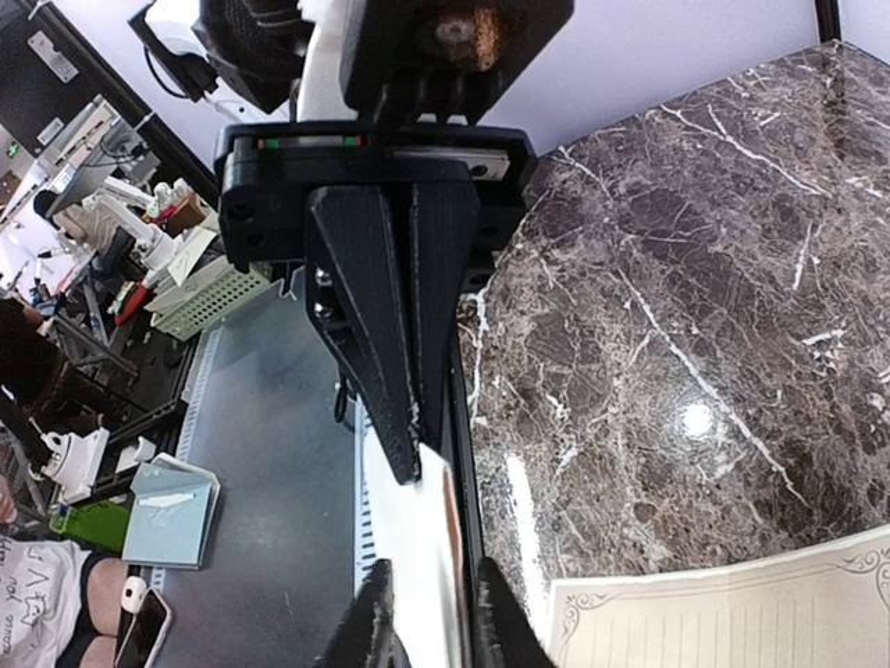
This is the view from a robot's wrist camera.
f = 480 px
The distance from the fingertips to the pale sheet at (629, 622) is 26 centimetres.
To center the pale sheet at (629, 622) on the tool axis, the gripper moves 13 centimetres to the right and 20 centimetres down.
